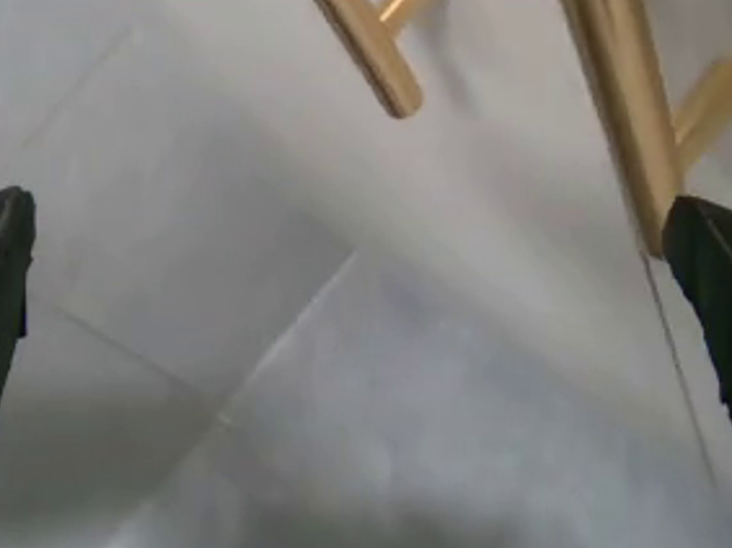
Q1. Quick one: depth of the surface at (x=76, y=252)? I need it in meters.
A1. 0.669 meters, roughly.

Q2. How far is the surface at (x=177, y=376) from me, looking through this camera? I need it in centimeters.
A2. I'd say 82.3 centimeters.

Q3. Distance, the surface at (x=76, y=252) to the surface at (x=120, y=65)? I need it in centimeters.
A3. About 15.8 centimeters.

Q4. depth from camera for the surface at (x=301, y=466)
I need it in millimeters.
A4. It's roughly 858 millimeters from the lens.

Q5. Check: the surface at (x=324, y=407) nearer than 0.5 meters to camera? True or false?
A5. false

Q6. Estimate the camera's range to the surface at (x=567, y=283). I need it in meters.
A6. Estimated at 0.388 meters.

